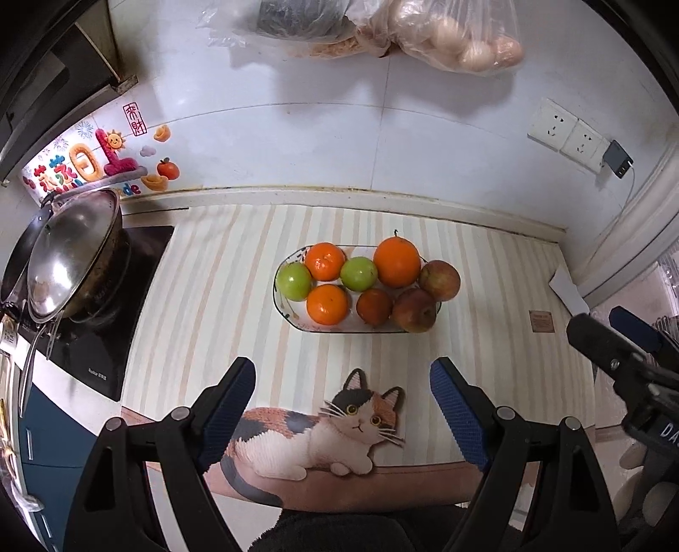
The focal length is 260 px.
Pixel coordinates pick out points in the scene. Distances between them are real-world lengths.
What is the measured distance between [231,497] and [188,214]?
0.584m

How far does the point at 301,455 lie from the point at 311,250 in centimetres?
31.8

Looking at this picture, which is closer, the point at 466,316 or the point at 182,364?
the point at 182,364

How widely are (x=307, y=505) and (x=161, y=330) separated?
390mm

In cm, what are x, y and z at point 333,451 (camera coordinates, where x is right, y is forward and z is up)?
(-1.1, 32.6, -23.6)

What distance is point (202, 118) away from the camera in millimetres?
343

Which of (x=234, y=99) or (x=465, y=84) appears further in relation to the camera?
(x=234, y=99)

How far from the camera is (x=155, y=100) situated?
0.940 feet

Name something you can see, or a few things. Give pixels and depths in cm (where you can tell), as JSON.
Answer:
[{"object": "white oval plate", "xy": [283, 306], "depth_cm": 40.5}, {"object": "lidded wok", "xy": [71, 263]}, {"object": "small dark red fruit", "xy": [374, 305], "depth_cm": 37.4}]

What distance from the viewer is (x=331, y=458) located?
321mm

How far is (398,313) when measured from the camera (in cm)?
36.3

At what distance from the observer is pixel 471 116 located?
32.0 centimetres

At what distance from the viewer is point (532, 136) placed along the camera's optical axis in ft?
1.031

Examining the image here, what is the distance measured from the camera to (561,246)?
21.19 inches

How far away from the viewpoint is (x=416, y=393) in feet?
1.213

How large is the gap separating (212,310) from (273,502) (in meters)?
0.336

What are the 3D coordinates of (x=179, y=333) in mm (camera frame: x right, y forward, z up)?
(-288, 397, -81)

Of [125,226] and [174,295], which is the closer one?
[174,295]
